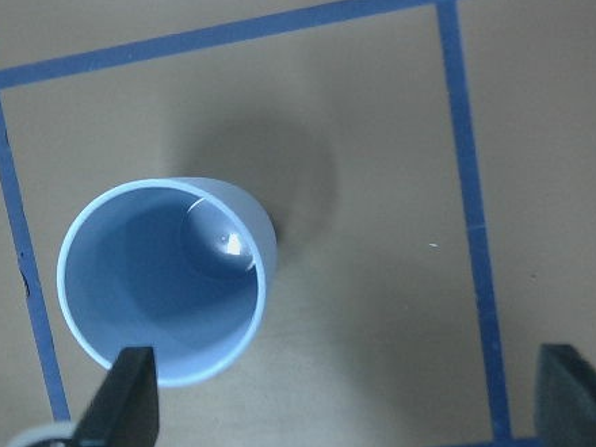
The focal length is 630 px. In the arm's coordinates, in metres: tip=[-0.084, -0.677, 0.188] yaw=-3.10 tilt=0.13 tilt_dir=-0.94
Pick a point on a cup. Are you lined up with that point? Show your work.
Cup: pixel (167, 266)
Spot straight below the gripper: (354, 251)
Error right in the picture ≈ -0.093 m
Error up in the picture ≈ -0.004 m
Picture right, in the arm's axes = (cos(yaw), sin(yaw)) = (cos(-3.10), sin(-3.10)) = (-0.999, -0.042)
Picture up, in the arm's axes = (-sin(yaw), cos(yaw)) = (0.042, -0.999)
Move = error right * picture right + error up * picture up = -0.093 * (-0.999, -0.042) + (-0.004) * (0.042, -0.999) = (0.093, 0.008) m
New position = tip + move = (-0.084, -0.677) + (0.093, 0.008) = (0.009, -0.669) m
Distance to move = sqrt(0.093^2 + 0.008^2) = 0.093 m
Lined up (within 0.02 m)? 0.093 >= 0.02, so no
